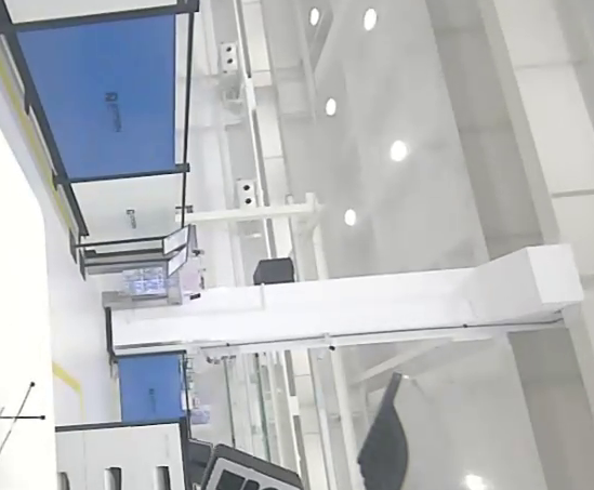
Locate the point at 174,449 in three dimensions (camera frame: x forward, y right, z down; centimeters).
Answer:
(103.5, -27.2, 47.4)

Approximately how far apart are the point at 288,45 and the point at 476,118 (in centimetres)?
187.9

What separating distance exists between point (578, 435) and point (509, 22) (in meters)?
2.446

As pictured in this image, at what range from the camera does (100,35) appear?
1770mm

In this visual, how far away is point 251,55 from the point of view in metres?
4.857

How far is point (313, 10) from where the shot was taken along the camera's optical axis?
5026 millimetres

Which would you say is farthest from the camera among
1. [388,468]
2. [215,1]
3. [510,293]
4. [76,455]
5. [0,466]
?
[215,1]

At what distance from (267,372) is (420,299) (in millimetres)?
1721

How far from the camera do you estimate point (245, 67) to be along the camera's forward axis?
463.3cm

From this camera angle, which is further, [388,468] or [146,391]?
[146,391]

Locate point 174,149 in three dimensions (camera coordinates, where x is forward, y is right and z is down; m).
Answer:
(2.363, -0.599, -0.458)

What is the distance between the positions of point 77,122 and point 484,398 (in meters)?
3.092

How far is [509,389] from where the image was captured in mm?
3514

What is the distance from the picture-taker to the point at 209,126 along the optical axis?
178.00 inches

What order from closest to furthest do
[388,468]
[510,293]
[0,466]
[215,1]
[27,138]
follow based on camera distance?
1. [388,468]
2. [0,466]
3. [27,138]
4. [510,293]
5. [215,1]

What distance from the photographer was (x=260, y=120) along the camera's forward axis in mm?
4862

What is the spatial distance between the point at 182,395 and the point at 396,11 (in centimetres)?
333.4

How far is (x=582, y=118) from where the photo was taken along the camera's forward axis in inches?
142.74

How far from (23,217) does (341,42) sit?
4.506m

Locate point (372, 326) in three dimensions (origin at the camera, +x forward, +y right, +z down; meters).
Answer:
(3.393, 0.435, 0.549)

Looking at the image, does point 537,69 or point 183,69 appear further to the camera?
point 537,69

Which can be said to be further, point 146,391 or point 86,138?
point 146,391

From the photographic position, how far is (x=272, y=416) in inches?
176.44
